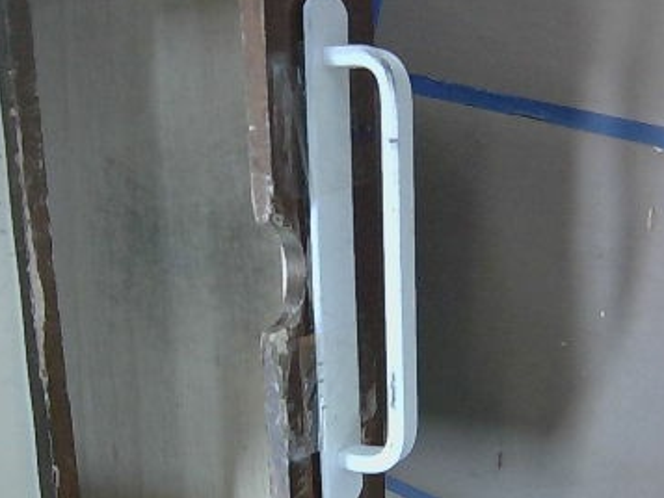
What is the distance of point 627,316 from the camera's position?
0.43m

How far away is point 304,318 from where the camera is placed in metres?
0.33

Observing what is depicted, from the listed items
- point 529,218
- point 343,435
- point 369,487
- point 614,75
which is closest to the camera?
point 343,435

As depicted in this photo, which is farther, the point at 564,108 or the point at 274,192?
the point at 564,108

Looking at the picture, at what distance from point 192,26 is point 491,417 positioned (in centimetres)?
25.9

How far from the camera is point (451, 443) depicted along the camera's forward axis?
19.59 inches

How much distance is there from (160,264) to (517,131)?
19.4cm

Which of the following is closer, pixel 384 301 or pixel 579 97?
pixel 384 301

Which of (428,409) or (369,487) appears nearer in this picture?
(369,487)

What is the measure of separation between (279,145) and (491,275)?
19.9cm

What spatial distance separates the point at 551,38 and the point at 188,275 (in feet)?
0.70

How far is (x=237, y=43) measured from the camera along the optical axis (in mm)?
389

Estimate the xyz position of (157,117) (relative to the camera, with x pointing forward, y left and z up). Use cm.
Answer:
(41.8, 8.2, 6.1)

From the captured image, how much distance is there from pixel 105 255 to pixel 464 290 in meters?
0.19

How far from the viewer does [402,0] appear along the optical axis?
1.582 feet

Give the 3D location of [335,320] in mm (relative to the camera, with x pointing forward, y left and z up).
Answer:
(334, -1, -28)

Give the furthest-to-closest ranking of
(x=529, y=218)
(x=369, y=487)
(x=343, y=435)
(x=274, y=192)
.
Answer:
1. (x=529, y=218)
2. (x=369, y=487)
3. (x=343, y=435)
4. (x=274, y=192)

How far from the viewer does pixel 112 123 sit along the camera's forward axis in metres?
0.43

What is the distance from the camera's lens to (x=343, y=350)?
338mm

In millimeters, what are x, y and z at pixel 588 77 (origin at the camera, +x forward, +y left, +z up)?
(430, -126, 84)

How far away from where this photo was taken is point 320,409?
333 mm

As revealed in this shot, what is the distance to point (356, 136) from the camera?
1.115ft

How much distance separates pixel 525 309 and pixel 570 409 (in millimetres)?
59
